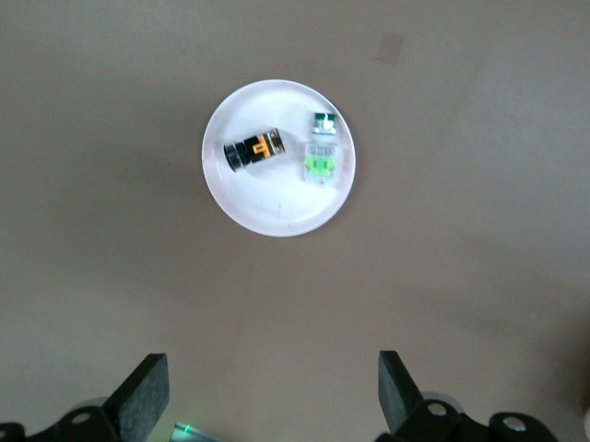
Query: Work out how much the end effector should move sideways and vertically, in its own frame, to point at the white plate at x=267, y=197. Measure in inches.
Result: 1.1in to the left; 2.8in up.
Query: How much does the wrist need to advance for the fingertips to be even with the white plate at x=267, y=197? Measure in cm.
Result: Roughly 30.0cm.
